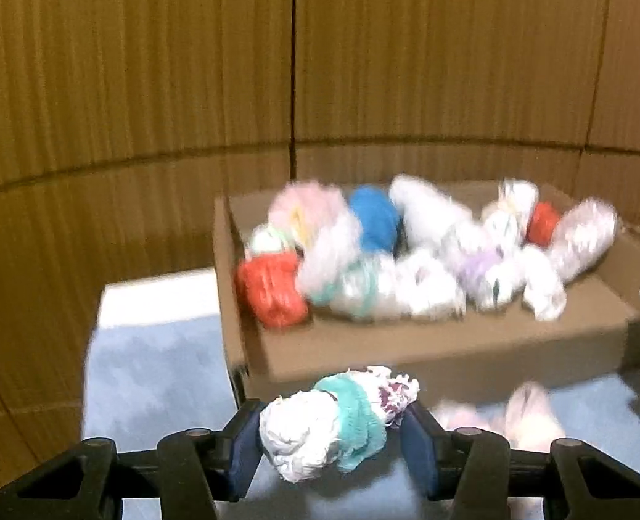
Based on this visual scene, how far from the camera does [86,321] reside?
0.364m

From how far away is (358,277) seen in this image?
245mm

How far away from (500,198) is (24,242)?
1.241 feet

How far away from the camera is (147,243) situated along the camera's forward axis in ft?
1.135

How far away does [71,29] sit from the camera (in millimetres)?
256

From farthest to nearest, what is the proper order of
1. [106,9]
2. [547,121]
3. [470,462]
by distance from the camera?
1. [547,121]
2. [106,9]
3. [470,462]

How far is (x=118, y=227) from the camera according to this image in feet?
1.097

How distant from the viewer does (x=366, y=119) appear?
0.343 m

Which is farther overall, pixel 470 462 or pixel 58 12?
pixel 58 12

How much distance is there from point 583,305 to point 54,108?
397 mm

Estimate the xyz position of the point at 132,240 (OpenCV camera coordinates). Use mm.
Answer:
(-148, -18, 342)

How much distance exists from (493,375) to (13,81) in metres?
0.362

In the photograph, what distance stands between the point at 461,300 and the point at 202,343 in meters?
0.151

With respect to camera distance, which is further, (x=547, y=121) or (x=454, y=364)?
(x=547, y=121)

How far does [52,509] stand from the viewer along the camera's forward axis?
0.059 m

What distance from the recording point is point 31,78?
0.866ft

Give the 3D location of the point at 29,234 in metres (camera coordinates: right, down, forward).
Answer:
(-0.234, -0.026, 0.316)

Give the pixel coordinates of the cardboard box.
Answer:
(460,345)
